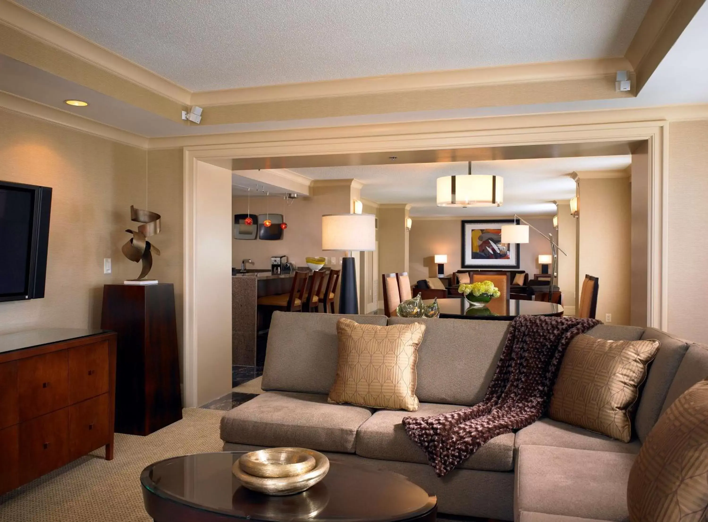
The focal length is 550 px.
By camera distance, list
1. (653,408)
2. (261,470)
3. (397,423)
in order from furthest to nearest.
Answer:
(397,423) > (653,408) > (261,470)

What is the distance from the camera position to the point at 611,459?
2047 mm

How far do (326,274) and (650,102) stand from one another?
188 inches

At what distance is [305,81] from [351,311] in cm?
167

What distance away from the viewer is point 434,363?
2947mm

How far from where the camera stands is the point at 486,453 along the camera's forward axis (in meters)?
2.33

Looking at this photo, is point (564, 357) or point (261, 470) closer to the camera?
point (261, 470)

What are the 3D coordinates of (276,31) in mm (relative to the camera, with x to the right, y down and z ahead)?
(-419, -1232, 2965)

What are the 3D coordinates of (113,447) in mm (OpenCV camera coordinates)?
(-1500, 1164, 3443)

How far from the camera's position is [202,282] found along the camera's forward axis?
448cm

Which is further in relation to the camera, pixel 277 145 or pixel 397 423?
pixel 277 145

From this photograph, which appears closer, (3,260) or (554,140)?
(3,260)

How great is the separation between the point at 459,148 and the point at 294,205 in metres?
4.86

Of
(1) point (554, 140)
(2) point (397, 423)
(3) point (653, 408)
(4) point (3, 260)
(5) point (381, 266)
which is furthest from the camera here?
(5) point (381, 266)

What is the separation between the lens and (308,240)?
8.34m

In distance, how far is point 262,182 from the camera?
276 inches

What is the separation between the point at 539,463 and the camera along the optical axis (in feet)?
6.63

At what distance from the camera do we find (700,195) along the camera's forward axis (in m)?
3.46

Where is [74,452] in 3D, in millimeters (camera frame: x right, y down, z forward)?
(-1518, 1043, 2996)

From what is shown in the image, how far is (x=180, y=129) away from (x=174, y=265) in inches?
42.0

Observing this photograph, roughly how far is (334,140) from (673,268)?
8.03 feet

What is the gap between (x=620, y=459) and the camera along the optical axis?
204cm

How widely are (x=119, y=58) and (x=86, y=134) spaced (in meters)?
0.83
